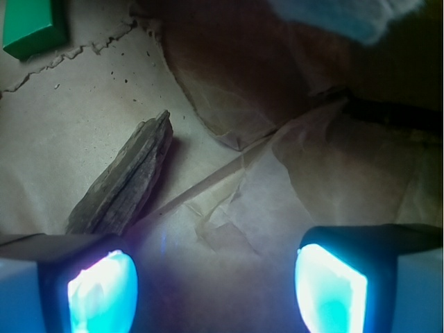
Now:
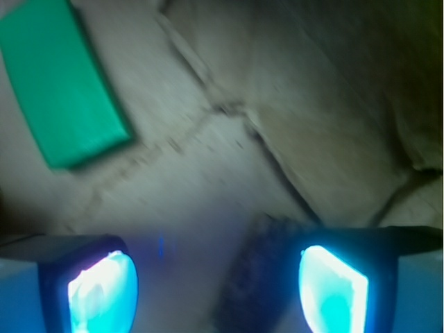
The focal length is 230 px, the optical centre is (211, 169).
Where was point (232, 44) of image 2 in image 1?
out of view
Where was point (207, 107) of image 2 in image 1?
[128, 23]
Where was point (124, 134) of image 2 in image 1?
[50, 26]
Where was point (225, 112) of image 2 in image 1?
[142, 28]
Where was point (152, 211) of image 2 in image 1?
[63, 94]
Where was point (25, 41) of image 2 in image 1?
out of view
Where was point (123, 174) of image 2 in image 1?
[50, 64]
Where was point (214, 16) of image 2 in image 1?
out of view
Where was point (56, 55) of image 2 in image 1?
out of view
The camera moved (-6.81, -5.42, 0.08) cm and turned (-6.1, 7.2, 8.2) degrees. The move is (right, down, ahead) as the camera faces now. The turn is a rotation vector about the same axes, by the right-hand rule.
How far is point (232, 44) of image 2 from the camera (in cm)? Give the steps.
Match in image 1: out of view, so can't triangulate
Depth by eye ≈ 10.1 cm
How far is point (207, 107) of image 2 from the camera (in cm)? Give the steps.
Match in image 1: (128, 23)
Lens distortion: too large to triangulate
Depth by eye ≈ 10.1 cm
